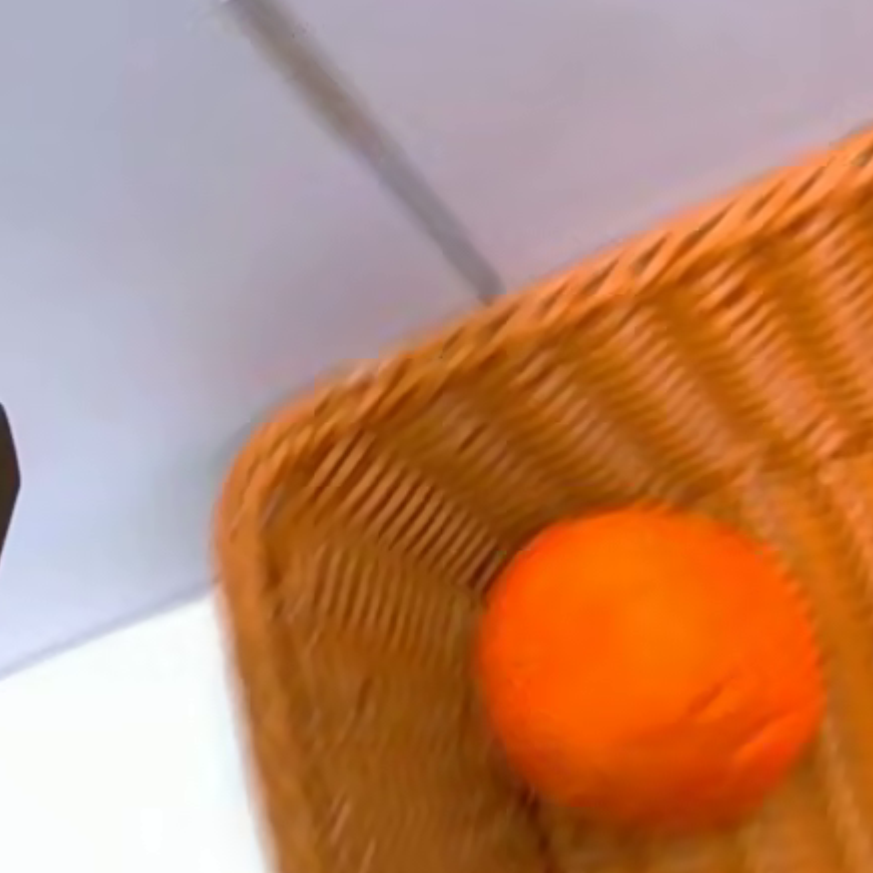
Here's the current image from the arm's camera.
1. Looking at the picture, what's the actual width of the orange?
7.3 cm.
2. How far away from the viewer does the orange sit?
26.4 cm.
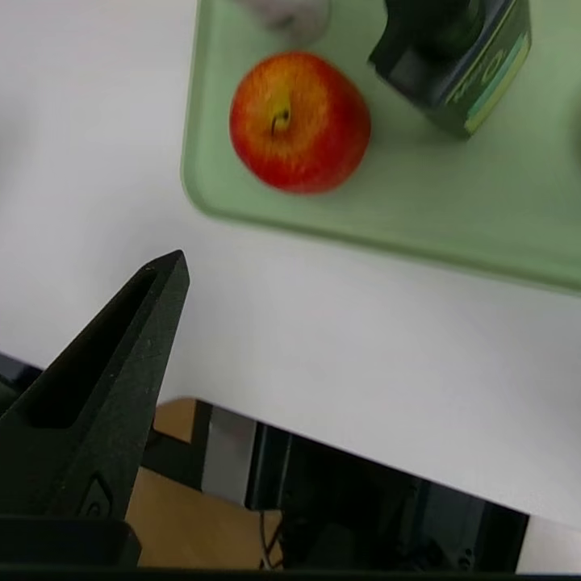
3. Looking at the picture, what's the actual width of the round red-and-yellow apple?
8.0 cm.
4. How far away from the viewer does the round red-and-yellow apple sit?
28.2 cm.
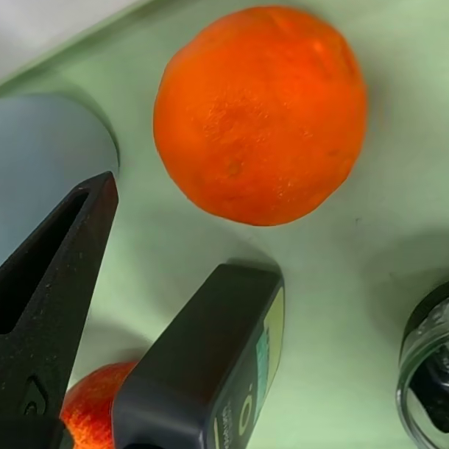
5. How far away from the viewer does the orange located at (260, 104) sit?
14.2 cm.
